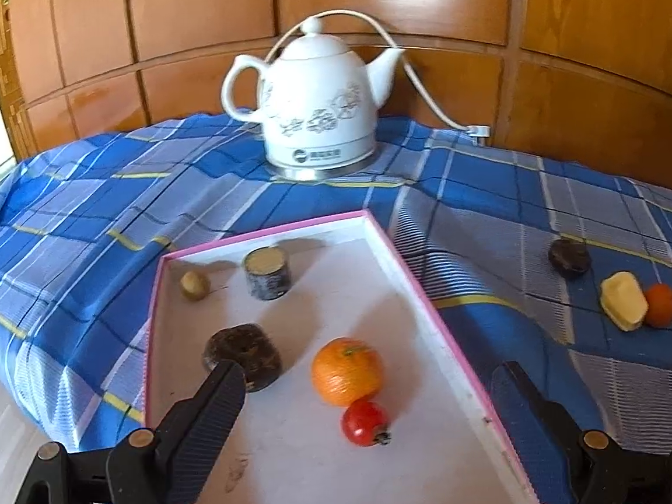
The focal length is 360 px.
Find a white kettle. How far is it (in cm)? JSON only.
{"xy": [319, 99], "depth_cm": 36.9}
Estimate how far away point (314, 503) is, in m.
0.159
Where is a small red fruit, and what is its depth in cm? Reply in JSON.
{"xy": [365, 423], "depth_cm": 17.4}
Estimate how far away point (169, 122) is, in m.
0.645
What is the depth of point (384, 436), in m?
0.173
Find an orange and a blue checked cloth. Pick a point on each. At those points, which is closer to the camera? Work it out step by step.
Orange: pixel (346, 367), depth: about 18.9 cm
Blue checked cloth: pixel (440, 193), depth: about 39.1 cm
Depths: 18.9 < 39.1
Answer: orange
